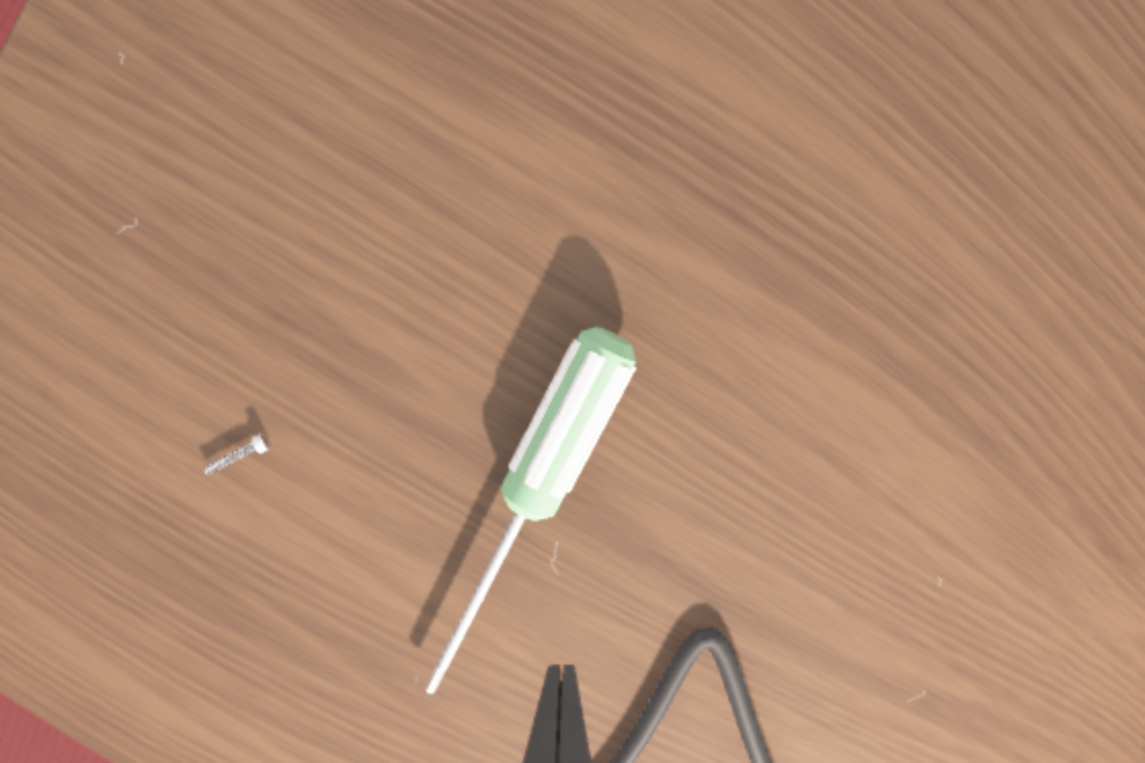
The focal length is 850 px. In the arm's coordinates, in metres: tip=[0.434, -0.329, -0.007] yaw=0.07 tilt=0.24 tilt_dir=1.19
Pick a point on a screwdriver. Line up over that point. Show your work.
Screwdriver: at (555, 448)
Where the gripper would land: (544, 509)
Error right in the picture: about 0.003 m
Error up in the picture: about 0.018 m
Picture right, in the arm's axes = (cos(yaw), sin(yaw)) = (cos(0.07), sin(0.07)) = (0.998, 0.070)
Picture up, in the arm's axes = (-sin(yaw), cos(yaw)) = (-0.070, 0.998)
Move = error right * picture right + error up * picture up = 0.003 * (0.998, 0.070) + 0.018 * (-0.070, 0.998) = (0.002, 0.018) m
Target = tip + move = (0.434, -0.329) + (0.002, 0.018) = (0.436, -0.311) m
Length of the move = sqrt(0.002^2 + 0.018^2) = 0.018 m
Lined up to begin with (within 0.02 m)? 0.018 < 0.02, so yes
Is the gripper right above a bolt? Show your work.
Bolt: at (237, 454)
Where the gripper would land: (544, 509)
Error right in the picture: about -0.087 m
Error up in the picture: about 0.017 m
Picture right, in the arm's axes = (cos(yaw), sin(yaw)) = (cos(0.07), sin(0.07)) = (0.998, 0.070)
Picture up, in the arm's axes = (-sin(yaw), cos(yaw)) = (-0.070, 0.998)
Move = error right * picture right + error up * picture up = -0.087 * (0.998, 0.070) + 0.017 * (-0.070, 0.998) = (-0.088, 0.011) m
Target = tip + move = (0.434, -0.329) + (-0.088, 0.011) = (0.346, -0.318) m
Length of the move = sqrt((-0.088)^2 + 0.011^2) = 0.089 m
Lined up (within 0.02 m)? 0.089 >= 0.02, so no
